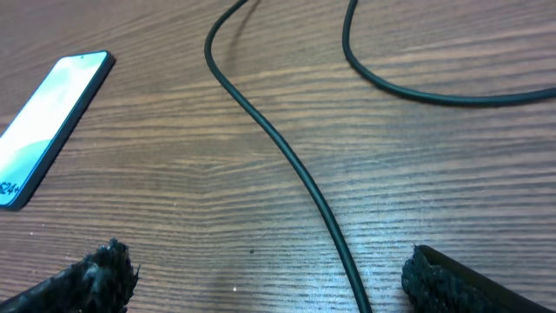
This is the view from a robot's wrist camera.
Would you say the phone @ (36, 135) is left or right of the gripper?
left
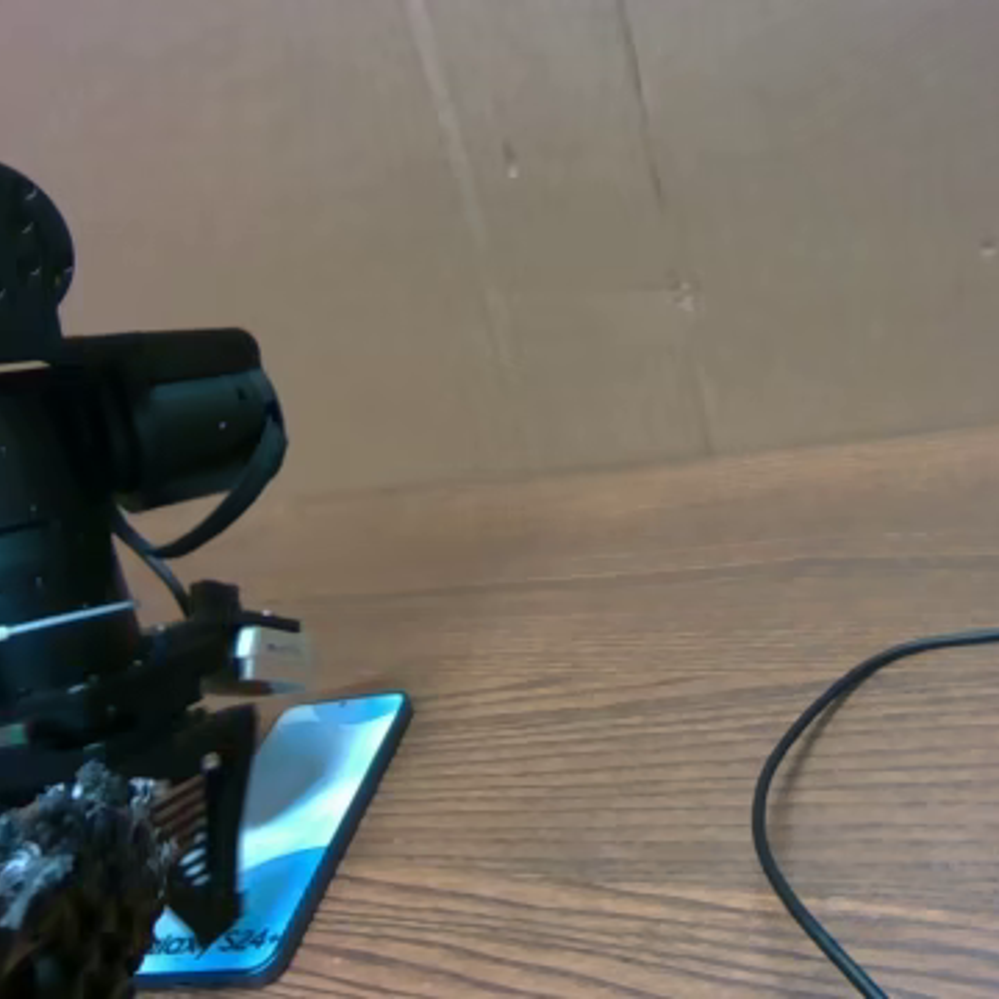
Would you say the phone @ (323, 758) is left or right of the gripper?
left
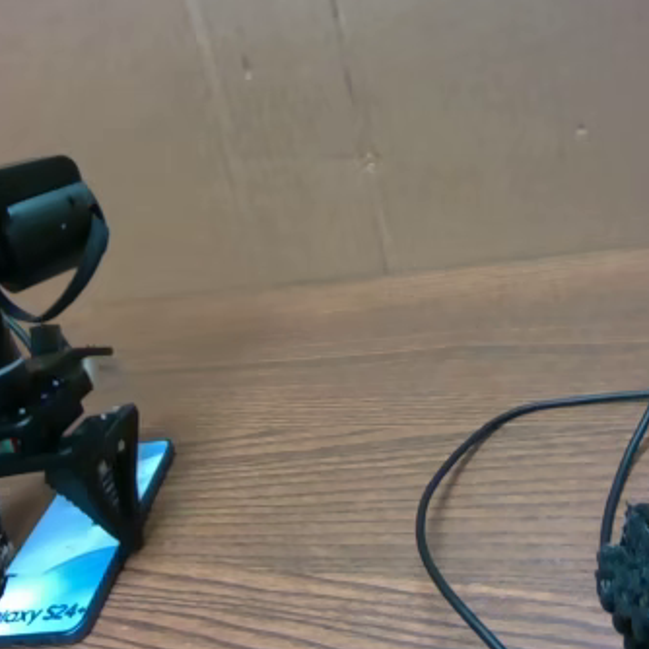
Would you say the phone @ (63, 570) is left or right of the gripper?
left
